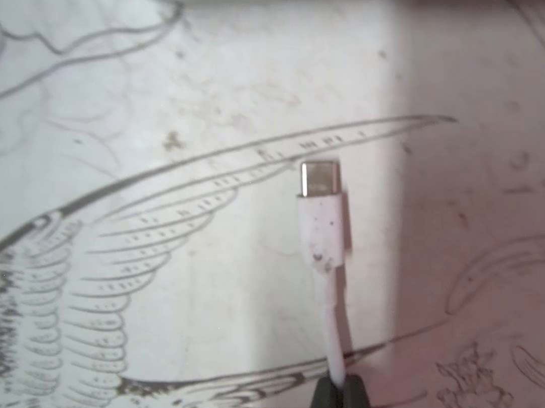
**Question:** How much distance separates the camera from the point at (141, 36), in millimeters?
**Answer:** about 76 millimeters

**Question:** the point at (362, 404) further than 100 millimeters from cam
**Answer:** nope

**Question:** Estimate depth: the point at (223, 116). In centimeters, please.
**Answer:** about 7.9 centimeters

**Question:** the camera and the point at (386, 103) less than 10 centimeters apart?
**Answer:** yep

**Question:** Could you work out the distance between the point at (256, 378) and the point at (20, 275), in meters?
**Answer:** about 0.063 meters

